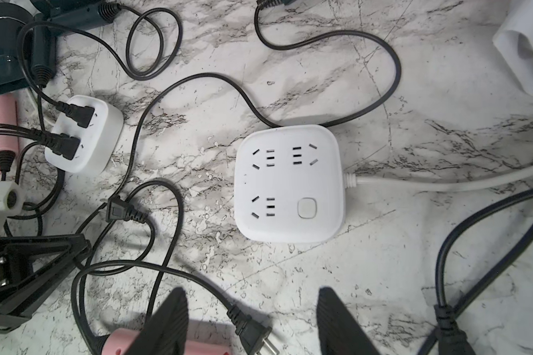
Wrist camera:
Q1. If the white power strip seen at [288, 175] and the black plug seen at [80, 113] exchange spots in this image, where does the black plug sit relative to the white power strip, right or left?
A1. right

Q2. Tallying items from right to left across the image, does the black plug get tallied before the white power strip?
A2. no

